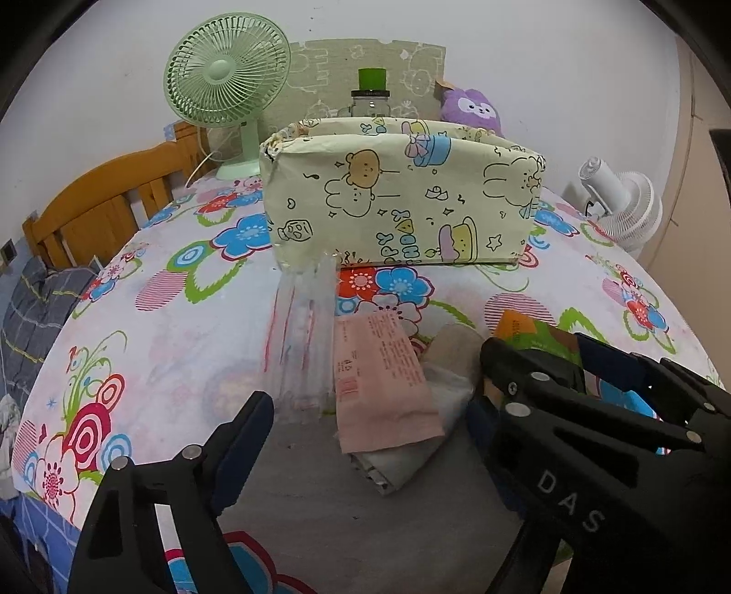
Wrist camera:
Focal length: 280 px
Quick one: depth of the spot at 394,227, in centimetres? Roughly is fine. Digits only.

18

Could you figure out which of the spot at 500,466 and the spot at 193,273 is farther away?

spot at 193,273

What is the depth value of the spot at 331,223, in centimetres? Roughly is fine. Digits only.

17

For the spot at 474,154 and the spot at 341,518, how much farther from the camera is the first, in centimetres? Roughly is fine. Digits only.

5

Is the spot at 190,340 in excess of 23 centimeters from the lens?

Nope

